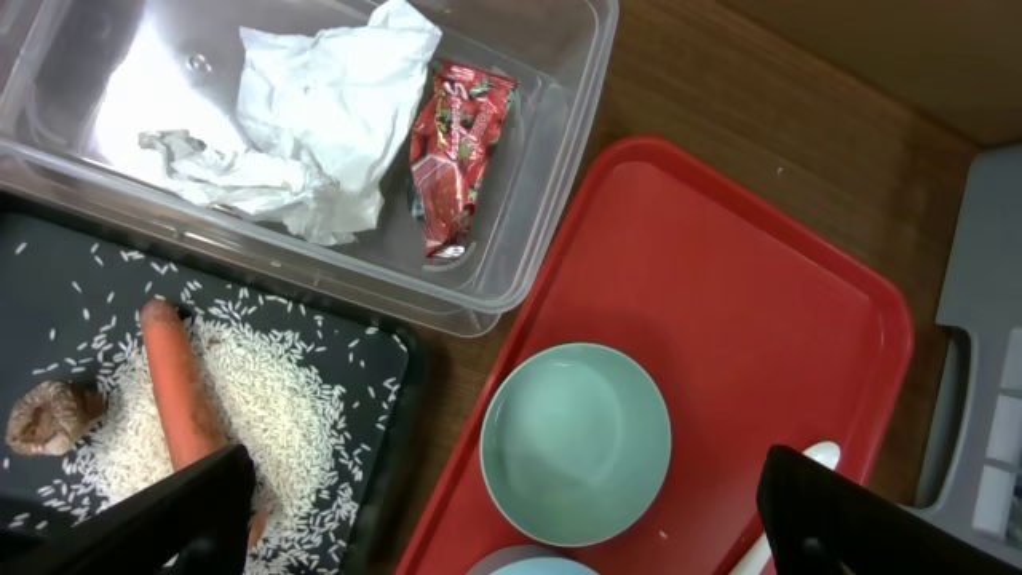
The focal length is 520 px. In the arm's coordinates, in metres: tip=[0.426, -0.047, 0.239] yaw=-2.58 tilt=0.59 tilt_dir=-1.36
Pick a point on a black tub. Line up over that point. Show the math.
Black tub: pixel (384, 398)
Going straight down, the gripper lands at: (424, 374)
Gap right in the picture ~ -0.025 m
Gap up in the picture ~ -0.015 m
Picture right, in the arm's axes = (cos(yaw), sin(yaw)) = (cos(-2.58), sin(-2.58)) = (-0.846, -0.533)
Picture up, in the arm's axes = (-sin(yaw), cos(yaw)) = (0.533, -0.846)
Move = gap right * picture right + gap up * picture up = -0.025 * (-0.846, -0.533) + (-0.015) * (0.533, -0.846) = (0.013, 0.026) m
New position = tip + move = (0.426, -0.047) + (0.013, 0.026) = (0.439, -0.021) m
Distance to move = sqrt(0.013**2 + 0.026**2) = 0.029 m
Lined up already (within 0.02 m)? 0.029 >= 0.02, so no
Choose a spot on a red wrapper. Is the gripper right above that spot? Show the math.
Red wrapper: pixel (455, 152)
Going straight down, the gripper lands at: (424, 374)
Gap right in the picture ~ 0.015 m
Gap up in the picture ~ 0.140 m
Picture right, in the arm's axes = (cos(yaw), sin(yaw)) = (cos(-2.58), sin(-2.58)) = (-0.846, -0.533)
Picture up, in the arm's axes = (-sin(yaw), cos(yaw)) = (0.533, -0.846)
Move = gap right * picture right + gap up * picture up = 0.015 * (-0.846, -0.533) + 0.140 * (0.533, -0.846) = (0.062, -0.126) m
New position = tip + move = (0.426, -0.047) + (0.062, -0.126) = (0.488, -0.173) m
Distance to move = sqrt(0.062**2 + (-0.126)**2) = 0.140 m
Lined up (within 0.02 m)? 0.140 >= 0.02, so no
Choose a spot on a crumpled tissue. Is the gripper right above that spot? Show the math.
Crumpled tissue: pixel (320, 111)
Going straight down, the gripper lands at: (424, 374)
Gap right in the picture ~ -0.066 m
Gap up in the picture ~ 0.155 m
Picture right, in the arm's axes = (cos(yaw), sin(yaw)) = (cos(-2.58), sin(-2.58)) = (-0.846, -0.533)
Picture up, in the arm's axes = (-sin(yaw), cos(yaw)) = (0.533, -0.846)
Move = gap right * picture right + gap up * picture up = -0.066 * (-0.846, -0.533) + 0.155 * (0.533, -0.846) = (0.138, -0.096) m
New position = tip + move = (0.426, -0.047) + (0.138, -0.096) = (0.564, -0.143) m
Distance to move = sqrt(0.138**2 + (-0.096)**2) = 0.168 m
Lined up (within 0.02 m)? 0.168 >= 0.02, so no
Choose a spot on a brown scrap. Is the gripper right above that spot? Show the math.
Brown scrap: pixel (45, 419)
Going straight down, the gripper lands at: (424, 374)
Gap right in the picture ~ -0.194 m
Gap up in the picture ~ -0.020 m
Picture right, in the arm's axes = (cos(yaw), sin(yaw)) = (cos(-2.58), sin(-2.58)) = (-0.846, -0.533)
Picture up, in the arm's axes = (-sin(yaw), cos(yaw)) = (0.533, -0.846)
Move = gap right * picture right + gap up * picture up = -0.194 * (-0.846, -0.533) + (-0.020) * (0.533, -0.846) = (0.153, 0.120) m
New position = tip + move = (0.426, -0.047) + (0.153, 0.120) = (0.579, 0.073) m
Distance to move = sqrt(0.153**2 + 0.120**2) = 0.194 m
Lined up (within 0.02 m)? 0.194 >= 0.02, so no
